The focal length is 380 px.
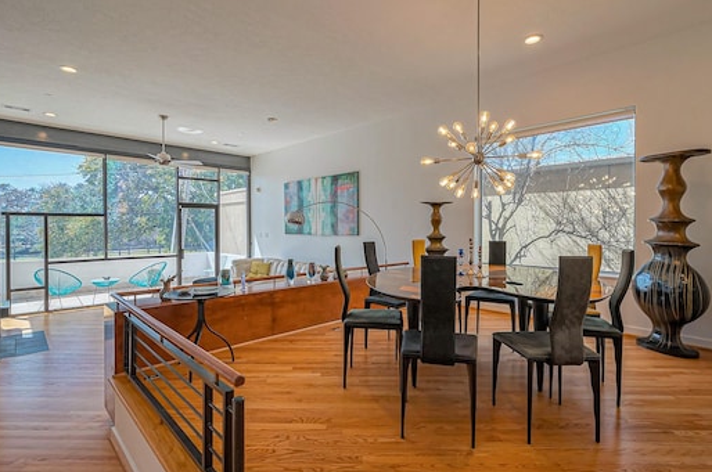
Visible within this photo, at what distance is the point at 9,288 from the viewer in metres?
5.92

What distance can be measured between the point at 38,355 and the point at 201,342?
6.65 feet

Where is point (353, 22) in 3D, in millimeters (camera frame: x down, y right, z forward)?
(-1850, -17, 3220)

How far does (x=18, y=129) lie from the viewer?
19.7 feet

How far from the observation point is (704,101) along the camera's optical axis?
3.42m

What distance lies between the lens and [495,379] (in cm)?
256

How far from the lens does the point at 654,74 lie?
3.66 meters

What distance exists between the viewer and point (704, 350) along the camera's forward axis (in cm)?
348

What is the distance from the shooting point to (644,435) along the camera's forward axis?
2.20 meters

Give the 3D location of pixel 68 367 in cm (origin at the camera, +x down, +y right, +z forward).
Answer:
(129, -282, 377)

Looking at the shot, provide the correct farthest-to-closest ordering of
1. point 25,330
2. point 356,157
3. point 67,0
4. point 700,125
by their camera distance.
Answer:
point 356,157, point 25,330, point 700,125, point 67,0

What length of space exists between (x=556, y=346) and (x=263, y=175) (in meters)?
7.75

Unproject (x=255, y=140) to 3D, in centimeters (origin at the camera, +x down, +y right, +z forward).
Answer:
(-196, -204, 766)

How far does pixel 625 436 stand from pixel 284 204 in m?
7.15

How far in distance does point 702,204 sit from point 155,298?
17.0 ft

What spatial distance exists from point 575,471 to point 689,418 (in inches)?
42.6

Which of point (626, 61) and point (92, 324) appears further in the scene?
point (92, 324)

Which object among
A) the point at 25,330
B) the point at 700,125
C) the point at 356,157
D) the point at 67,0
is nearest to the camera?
the point at 67,0

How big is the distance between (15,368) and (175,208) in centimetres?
453

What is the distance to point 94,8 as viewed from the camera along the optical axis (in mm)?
2979

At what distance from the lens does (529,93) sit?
456 centimetres

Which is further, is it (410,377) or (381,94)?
(381,94)
